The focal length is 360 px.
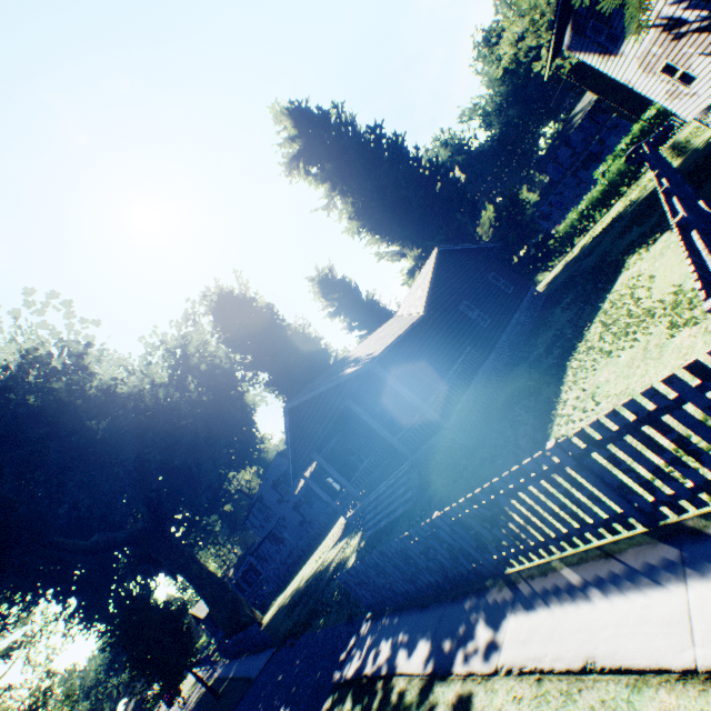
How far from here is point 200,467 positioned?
89.3 ft

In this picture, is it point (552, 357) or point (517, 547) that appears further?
point (552, 357)

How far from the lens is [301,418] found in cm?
1705

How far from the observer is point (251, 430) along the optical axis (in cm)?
3166

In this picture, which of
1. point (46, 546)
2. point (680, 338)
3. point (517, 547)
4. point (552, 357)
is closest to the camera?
point (517, 547)

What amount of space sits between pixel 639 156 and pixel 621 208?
10.7 m

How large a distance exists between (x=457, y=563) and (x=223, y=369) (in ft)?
72.8

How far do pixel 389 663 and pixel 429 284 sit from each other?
46.0ft

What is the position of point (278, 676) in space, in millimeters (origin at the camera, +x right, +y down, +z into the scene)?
(-2640, 10960, 12156)

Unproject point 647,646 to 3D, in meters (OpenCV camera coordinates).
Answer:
(2.39, 2.38, 2.91)

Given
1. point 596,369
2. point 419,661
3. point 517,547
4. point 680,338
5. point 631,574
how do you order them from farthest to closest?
1. point 596,369
2. point 680,338
3. point 419,661
4. point 517,547
5. point 631,574

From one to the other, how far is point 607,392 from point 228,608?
31388 mm

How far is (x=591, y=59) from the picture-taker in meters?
17.4

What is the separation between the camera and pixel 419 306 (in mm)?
16453

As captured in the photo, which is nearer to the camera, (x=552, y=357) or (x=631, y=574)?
(x=631, y=574)

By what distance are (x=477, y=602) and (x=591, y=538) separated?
2.03 m

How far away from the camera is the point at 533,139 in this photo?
244ft

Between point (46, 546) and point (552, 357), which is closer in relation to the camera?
point (552, 357)

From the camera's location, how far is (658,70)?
15312 millimetres

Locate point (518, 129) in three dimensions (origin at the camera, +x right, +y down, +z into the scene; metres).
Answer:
(34.11, -47.38, 74.50)

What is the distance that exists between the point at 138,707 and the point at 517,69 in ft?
488

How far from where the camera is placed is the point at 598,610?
11.6 feet

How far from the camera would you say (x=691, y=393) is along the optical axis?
9.89 ft
